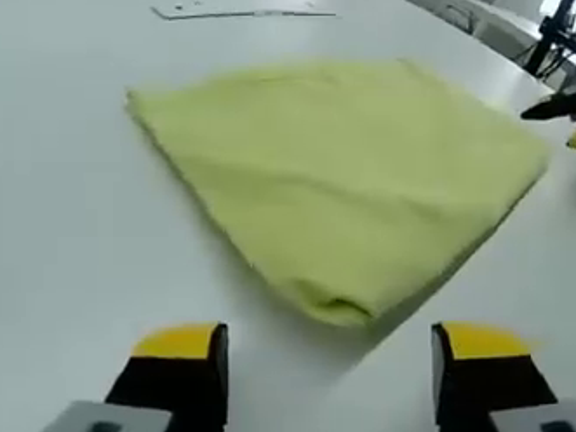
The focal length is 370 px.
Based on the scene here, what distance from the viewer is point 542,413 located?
57 mm

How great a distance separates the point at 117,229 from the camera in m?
0.165

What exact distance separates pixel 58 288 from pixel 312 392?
115 millimetres

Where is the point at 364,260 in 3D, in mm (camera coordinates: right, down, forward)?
(38, 22, 180)

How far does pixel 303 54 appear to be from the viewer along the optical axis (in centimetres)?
36.0

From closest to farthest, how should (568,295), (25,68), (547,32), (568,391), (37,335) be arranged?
(37,335) < (568,391) < (568,295) < (25,68) < (547,32)

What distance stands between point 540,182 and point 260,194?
0.929 ft

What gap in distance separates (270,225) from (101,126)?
0.427 ft

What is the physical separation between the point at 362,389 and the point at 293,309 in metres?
0.047

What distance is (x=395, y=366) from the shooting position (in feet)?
0.486

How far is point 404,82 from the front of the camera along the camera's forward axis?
35.9 cm

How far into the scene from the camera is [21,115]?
0.647ft

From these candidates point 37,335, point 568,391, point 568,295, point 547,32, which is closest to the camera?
point 37,335

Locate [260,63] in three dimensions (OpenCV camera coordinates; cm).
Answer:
(-2.8, -14.0, 32.0)

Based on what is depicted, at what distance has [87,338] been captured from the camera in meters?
0.126

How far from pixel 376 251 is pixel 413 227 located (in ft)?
0.120

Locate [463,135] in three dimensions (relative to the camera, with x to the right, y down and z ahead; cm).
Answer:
(16.4, -7.4, 31.0)

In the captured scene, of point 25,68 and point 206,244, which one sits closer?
point 206,244

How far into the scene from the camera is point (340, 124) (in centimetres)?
26.9

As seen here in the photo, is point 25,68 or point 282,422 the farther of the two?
point 25,68

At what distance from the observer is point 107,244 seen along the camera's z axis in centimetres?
15.8

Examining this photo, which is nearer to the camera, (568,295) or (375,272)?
(375,272)

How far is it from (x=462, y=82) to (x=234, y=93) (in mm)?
338
